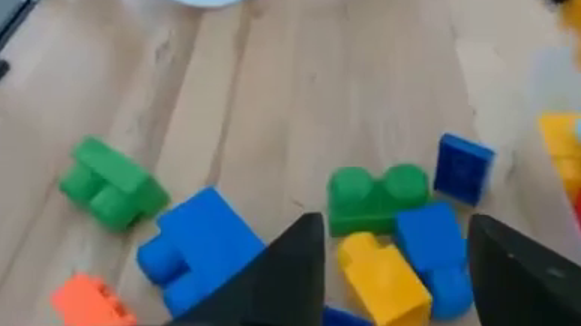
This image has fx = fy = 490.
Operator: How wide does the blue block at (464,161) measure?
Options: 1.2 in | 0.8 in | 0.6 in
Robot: 1.2 in
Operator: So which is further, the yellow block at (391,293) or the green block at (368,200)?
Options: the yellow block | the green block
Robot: the green block
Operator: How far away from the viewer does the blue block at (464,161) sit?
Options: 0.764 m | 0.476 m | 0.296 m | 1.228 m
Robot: 0.296 m
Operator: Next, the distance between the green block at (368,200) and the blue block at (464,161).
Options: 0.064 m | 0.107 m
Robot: 0.064 m
